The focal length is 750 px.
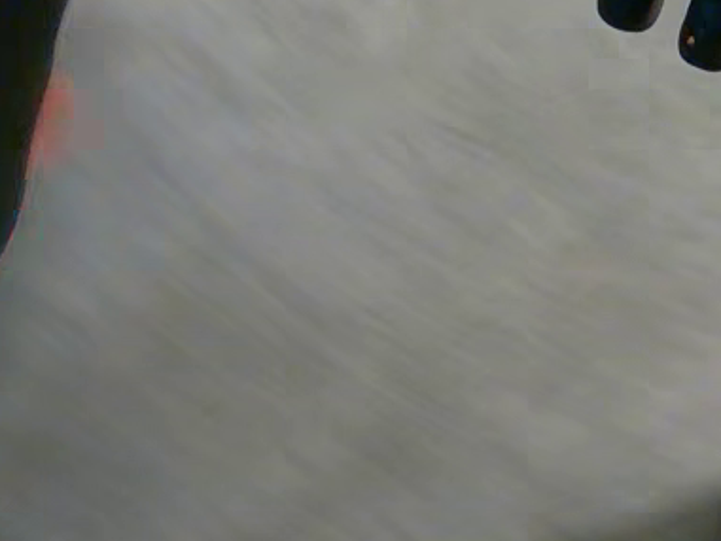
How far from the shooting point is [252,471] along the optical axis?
0.93 meters

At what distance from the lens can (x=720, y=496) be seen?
3.324 ft

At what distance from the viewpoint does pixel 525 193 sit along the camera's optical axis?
73.8 cm

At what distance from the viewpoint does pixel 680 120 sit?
70.3cm

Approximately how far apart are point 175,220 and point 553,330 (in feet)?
1.40

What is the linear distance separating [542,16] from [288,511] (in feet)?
2.22

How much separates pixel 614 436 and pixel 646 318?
0.603ft

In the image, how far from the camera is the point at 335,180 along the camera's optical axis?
2.360 ft

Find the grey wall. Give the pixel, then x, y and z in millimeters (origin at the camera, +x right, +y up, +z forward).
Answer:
(466, 261), at (112, 9, 779)

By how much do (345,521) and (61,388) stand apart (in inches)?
15.59

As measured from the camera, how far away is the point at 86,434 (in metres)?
0.88

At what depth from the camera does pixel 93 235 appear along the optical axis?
738 millimetres

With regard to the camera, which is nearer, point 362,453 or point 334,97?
point 334,97

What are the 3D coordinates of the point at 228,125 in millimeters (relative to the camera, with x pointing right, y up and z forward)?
(-120, 133, 683)

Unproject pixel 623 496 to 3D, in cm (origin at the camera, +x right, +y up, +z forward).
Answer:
(35.5, -30.5, 100.0)

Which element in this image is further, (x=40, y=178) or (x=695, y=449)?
(x=695, y=449)

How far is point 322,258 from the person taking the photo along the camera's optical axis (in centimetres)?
76.6
